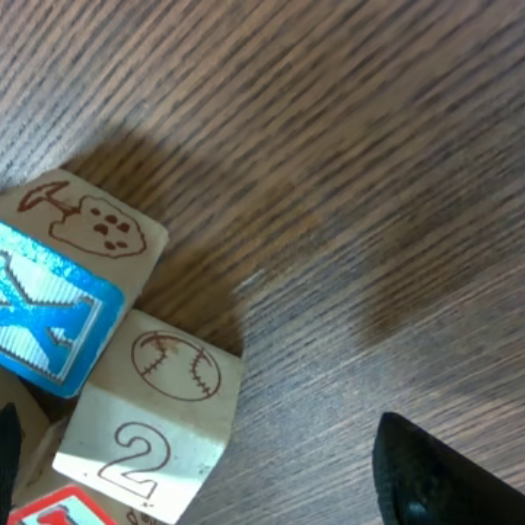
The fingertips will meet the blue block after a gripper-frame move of 2.9 cm left, 2.8 cm up and 0.1 cm forward.
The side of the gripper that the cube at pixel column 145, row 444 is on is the left.
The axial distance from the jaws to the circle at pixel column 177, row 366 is 1.2 cm.
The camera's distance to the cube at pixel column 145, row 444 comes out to 9.4 cm.
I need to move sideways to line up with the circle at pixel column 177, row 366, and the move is 0.4 cm left.
